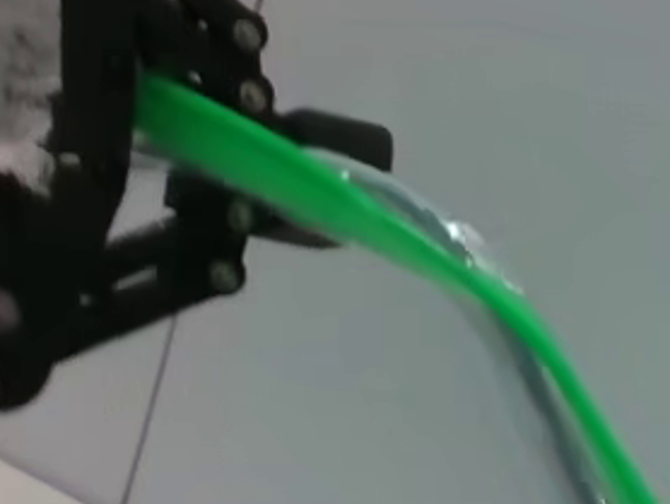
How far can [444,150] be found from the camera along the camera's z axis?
52.7 cm

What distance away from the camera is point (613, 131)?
0.483m

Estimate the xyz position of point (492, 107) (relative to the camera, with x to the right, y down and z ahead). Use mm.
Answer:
(55, -51, 515)

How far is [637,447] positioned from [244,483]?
175mm

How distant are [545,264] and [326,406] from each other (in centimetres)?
10.9

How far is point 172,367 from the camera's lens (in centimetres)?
60.2

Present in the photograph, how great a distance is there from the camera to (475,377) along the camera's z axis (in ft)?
1.686

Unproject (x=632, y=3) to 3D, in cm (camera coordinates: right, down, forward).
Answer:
(9.9, -8.3, 48.3)

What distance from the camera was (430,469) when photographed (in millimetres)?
523

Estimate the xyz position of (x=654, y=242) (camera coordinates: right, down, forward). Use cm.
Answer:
(10.4, -0.4, 46.9)

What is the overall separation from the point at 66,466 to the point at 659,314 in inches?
11.27

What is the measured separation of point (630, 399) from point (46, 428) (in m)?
0.282

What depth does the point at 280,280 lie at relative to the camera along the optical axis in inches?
22.47

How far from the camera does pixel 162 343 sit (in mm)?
608

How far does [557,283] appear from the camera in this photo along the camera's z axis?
0.492 m

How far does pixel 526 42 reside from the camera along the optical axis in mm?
508

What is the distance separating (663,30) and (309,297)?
0.172 metres
